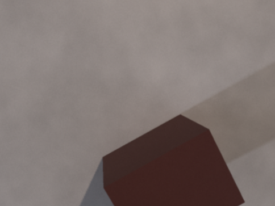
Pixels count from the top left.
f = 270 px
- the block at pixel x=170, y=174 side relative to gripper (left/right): right
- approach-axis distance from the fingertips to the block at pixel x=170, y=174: 6.2 cm
